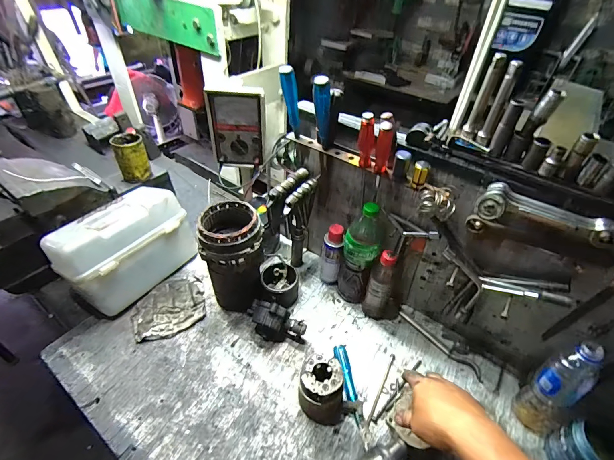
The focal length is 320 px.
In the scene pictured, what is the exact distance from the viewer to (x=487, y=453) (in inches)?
13.45

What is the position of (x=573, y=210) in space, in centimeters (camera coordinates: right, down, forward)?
(37.1, -2.7, 44.4)

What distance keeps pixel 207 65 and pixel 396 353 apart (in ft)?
3.280

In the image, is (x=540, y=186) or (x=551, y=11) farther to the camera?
(x=551, y=11)

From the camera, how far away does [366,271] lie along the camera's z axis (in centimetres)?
69.9

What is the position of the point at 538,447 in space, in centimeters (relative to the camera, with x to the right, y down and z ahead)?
(41.1, 38.6, 56.7)

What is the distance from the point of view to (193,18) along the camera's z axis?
92.8cm

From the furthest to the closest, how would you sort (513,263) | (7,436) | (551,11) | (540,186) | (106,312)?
(551,11) → (7,436) → (106,312) → (513,263) → (540,186)

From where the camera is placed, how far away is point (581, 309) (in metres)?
0.506

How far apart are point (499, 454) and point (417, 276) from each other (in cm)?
38.6

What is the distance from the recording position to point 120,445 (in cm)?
54.5

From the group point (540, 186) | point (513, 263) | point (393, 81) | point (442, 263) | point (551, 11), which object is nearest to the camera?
point (540, 186)

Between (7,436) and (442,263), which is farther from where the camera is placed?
(7,436)

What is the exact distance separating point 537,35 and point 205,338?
2.655 metres

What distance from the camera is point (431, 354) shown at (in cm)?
68.9

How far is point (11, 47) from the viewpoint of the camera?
47.28 inches

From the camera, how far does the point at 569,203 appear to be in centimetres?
44.4

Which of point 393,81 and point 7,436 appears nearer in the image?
point 7,436

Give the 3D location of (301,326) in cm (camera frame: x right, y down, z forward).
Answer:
(-1.1, 20.1, 66.4)

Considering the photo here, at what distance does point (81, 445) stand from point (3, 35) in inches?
61.81

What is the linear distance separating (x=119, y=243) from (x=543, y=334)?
0.846 metres

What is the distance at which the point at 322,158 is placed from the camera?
647 millimetres

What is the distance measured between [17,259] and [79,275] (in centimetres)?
21.4
